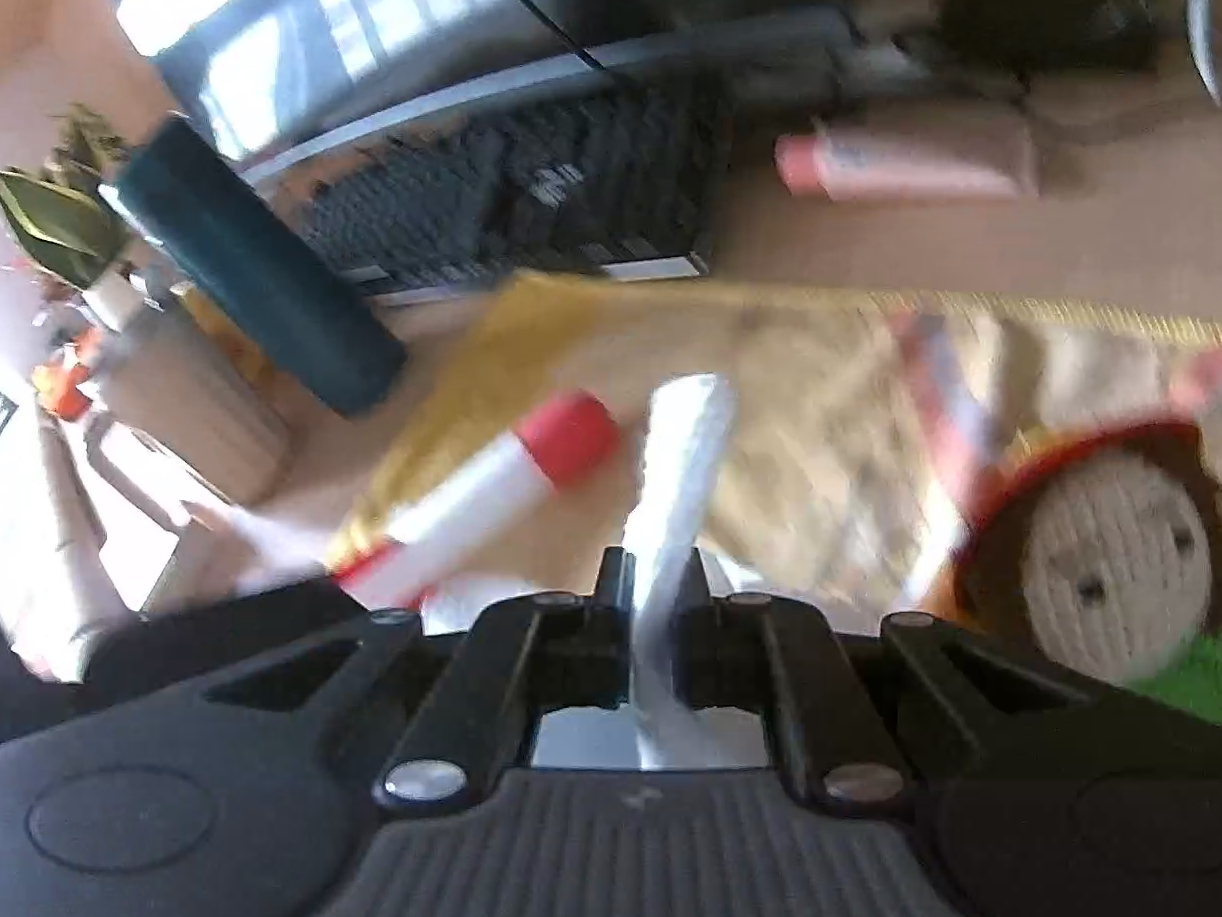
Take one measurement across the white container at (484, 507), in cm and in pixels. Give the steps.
Real size ≈ 3.2 cm
Edges: (454, 472), (501, 533)
Size in the image = √((501 - 454)² + (533 - 472)²) = 77 px
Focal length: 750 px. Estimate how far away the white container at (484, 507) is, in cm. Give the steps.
Depth = focal length × real size / size in the image = 750 × 3.2 / 77 = 31.2 cm
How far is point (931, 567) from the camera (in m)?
0.21
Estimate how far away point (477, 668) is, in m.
0.07
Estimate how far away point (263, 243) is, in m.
0.37
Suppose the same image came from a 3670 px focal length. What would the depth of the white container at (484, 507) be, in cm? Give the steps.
Depth = focal length × real size / size in the image = 3670 × 3.2 / 77 = 152.5 cm
